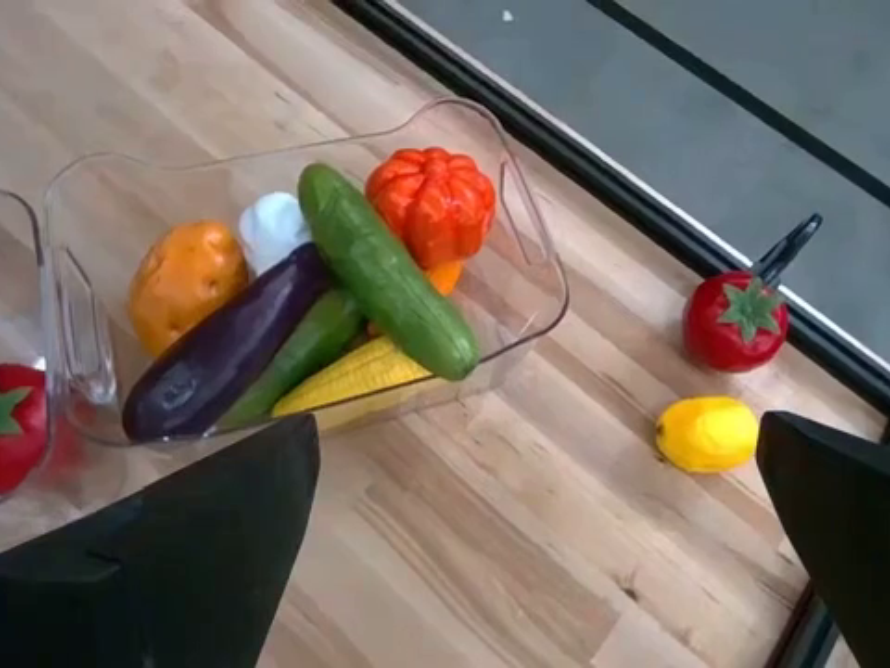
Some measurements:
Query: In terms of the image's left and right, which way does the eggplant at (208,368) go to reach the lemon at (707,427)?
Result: right
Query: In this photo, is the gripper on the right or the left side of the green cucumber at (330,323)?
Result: right
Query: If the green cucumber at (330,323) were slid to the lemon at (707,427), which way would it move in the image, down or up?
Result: down
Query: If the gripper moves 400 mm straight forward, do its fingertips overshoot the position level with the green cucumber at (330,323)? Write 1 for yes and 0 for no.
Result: 1
